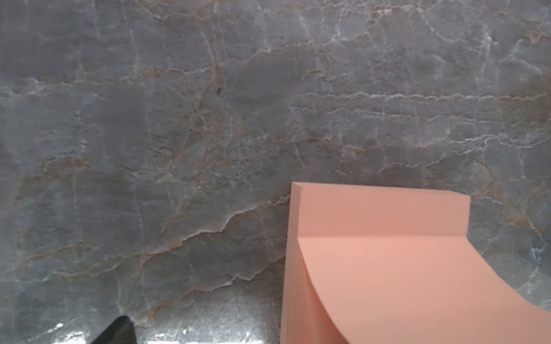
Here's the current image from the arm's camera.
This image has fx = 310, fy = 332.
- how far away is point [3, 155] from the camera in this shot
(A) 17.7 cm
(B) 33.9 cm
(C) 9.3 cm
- C
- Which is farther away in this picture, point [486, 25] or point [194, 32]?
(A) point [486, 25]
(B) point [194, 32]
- A
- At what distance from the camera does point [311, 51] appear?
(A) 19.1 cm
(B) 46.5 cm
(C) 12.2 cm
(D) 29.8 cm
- C
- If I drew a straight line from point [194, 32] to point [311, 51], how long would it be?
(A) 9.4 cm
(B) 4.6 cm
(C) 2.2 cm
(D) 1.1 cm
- B
